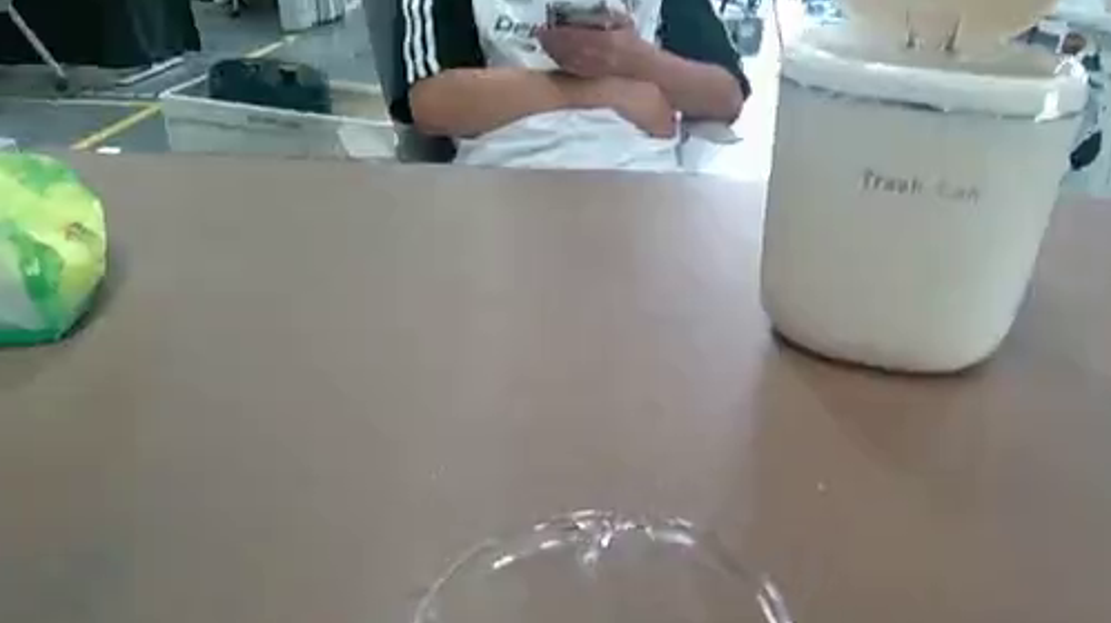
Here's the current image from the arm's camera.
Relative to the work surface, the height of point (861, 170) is 94 mm.
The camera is 190 mm above the work surface.
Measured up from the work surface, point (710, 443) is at 0 mm.
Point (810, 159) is 94 mm above the work surface.
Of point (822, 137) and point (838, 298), point (838, 298) is lower.
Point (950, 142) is 110 mm above the work surface.
